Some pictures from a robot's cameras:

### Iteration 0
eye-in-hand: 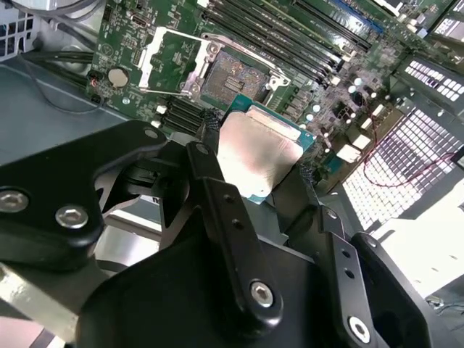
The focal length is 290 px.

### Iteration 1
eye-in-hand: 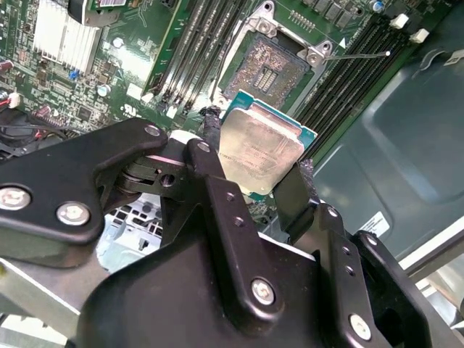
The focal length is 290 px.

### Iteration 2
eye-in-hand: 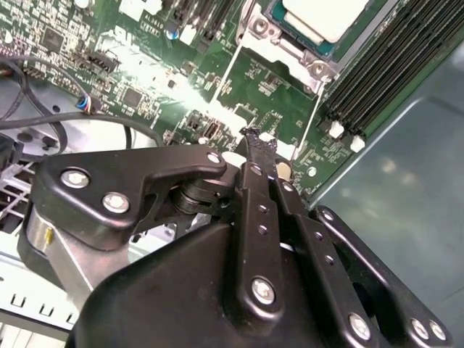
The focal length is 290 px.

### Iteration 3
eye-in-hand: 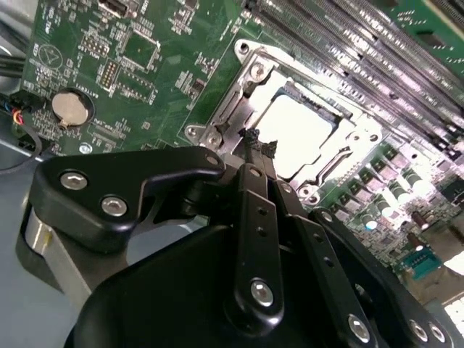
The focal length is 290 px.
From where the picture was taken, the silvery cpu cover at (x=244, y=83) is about 15.2 cm away.
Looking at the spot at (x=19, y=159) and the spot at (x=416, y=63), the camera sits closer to the spot at (x=416, y=63).
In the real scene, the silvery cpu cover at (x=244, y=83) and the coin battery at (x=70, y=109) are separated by 9.9 cm, point to point.
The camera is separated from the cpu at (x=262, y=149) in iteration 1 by 14.4 cm.
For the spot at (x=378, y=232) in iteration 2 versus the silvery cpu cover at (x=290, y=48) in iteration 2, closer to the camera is the silvery cpu cover at (x=290, y=48) in iteration 2.
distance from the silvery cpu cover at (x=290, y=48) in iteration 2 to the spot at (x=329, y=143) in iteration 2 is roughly 7.9 cm
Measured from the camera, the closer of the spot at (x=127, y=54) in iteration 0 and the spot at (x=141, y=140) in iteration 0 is the spot at (x=141, y=140) in iteration 0.
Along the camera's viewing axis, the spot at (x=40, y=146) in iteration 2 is 23.5 cm out.
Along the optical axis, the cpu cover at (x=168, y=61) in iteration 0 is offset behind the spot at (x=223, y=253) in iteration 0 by 23.1 cm.
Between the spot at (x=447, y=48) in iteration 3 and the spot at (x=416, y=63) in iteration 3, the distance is 1.8 cm.
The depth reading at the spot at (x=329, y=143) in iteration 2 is 22.1 cm.
